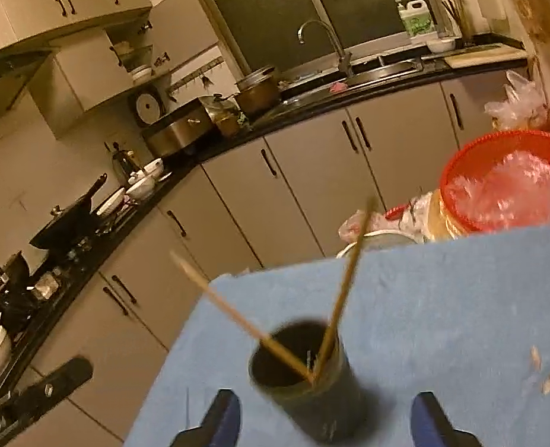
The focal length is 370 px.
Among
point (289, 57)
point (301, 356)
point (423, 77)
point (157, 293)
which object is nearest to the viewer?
point (301, 356)

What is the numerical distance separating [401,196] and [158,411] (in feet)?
4.268

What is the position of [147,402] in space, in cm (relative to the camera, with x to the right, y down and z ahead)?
(-19.6, 24.9, 46.3)

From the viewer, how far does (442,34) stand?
4.859 feet

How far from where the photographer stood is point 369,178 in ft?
4.846

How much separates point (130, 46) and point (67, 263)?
141.3 cm

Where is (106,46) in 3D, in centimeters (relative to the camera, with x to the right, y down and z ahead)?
(-88.5, -96.1, 159.3)

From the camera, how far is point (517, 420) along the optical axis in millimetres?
220

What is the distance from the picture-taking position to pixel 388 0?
5.130ft

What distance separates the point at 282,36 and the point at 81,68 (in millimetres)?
1047

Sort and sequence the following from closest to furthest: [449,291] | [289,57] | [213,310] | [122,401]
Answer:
[449,291], [213,310], [122,401], [289,57]

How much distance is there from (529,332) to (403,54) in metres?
1.653

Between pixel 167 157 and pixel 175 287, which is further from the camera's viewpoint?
pixel 167 157

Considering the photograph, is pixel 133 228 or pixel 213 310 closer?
pixel 213 310

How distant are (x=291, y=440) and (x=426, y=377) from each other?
0.151 metres

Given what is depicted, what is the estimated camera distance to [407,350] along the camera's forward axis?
344 millimetres

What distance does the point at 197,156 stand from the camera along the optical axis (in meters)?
1.662

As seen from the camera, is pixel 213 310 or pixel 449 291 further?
pixel 213 310

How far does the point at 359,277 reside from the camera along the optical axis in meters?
0.483

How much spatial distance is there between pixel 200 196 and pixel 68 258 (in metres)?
0.668

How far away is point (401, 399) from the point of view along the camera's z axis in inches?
11.74

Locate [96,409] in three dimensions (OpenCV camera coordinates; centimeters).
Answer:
(-58.6, 53.8, 93.7)

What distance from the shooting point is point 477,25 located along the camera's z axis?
1354 mm
